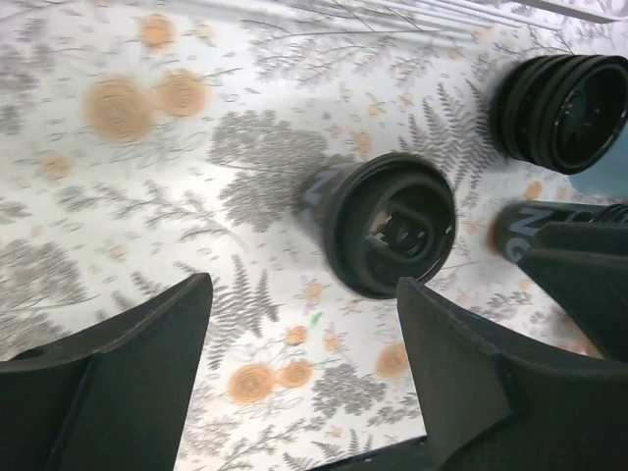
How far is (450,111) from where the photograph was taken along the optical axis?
1.105 feet

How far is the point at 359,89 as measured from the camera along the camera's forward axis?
301mm

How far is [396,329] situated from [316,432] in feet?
0.42

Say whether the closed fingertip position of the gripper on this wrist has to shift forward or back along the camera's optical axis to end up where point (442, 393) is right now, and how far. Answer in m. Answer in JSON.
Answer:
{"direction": "back", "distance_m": 0.049}

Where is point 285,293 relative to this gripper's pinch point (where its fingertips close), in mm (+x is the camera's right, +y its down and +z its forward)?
(-16, 28, 174)

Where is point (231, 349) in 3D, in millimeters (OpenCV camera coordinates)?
(-62, 92, 320)

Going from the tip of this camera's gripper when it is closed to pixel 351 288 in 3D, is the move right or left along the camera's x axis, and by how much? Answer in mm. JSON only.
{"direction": "right", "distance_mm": 28}

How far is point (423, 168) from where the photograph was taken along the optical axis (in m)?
0.22

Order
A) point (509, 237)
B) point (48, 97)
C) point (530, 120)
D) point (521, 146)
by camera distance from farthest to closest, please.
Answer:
point (509, 237) → point (521, 146) → point (530, 120) → point (48, 97)

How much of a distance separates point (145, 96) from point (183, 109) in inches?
0.95

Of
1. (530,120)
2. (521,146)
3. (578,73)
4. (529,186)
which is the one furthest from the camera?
(529,186)

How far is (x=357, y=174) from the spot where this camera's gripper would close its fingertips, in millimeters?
88

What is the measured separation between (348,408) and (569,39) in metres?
0.42

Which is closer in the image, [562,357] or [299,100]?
[562,357]

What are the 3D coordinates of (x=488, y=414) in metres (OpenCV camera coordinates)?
(0.036, 0.034, 0.075)

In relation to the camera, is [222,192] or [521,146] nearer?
[222,192]

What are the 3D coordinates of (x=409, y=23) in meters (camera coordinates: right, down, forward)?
(0.082, -0.170, 0.301)

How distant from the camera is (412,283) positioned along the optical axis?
134mm

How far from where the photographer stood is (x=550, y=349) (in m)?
0.08

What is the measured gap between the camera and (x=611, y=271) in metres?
0.16

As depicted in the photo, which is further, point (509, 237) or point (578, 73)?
point (509, 237)

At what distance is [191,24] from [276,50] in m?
0.06

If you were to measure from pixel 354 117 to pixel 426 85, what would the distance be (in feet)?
0.23

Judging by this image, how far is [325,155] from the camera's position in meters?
0.30

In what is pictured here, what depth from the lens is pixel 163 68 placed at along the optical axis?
0.814 feet

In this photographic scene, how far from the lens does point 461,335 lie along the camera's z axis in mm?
88

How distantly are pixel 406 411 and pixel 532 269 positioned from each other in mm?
290
